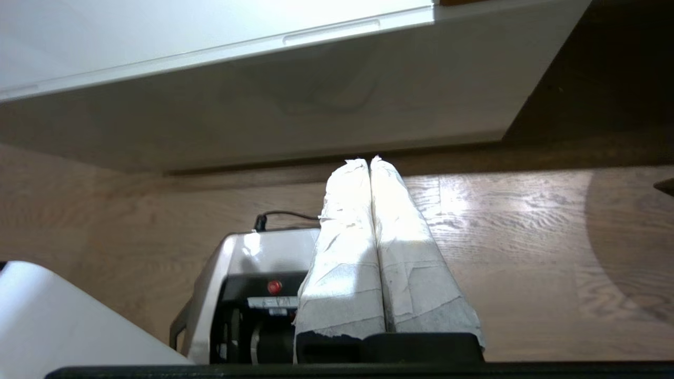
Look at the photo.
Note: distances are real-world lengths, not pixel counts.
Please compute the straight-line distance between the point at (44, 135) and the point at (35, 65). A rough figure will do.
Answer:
24 cm.
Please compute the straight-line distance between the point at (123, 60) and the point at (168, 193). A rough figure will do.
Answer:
75 cm.
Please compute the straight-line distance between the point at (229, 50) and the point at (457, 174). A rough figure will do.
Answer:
68 cm.
